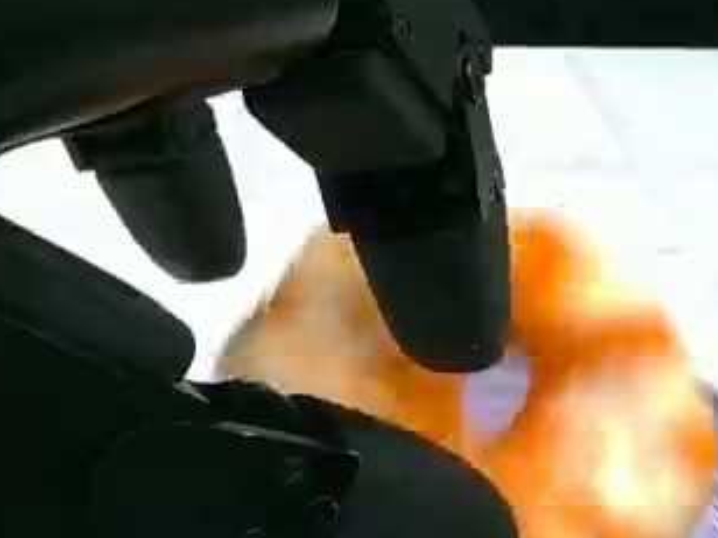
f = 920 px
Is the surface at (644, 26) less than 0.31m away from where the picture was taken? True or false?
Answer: false
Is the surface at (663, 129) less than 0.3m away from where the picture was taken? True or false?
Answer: false
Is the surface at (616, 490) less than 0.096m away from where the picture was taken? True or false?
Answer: false
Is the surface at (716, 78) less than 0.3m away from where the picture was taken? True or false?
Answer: false
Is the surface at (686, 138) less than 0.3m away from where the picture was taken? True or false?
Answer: false
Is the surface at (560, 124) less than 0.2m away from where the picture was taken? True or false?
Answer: false
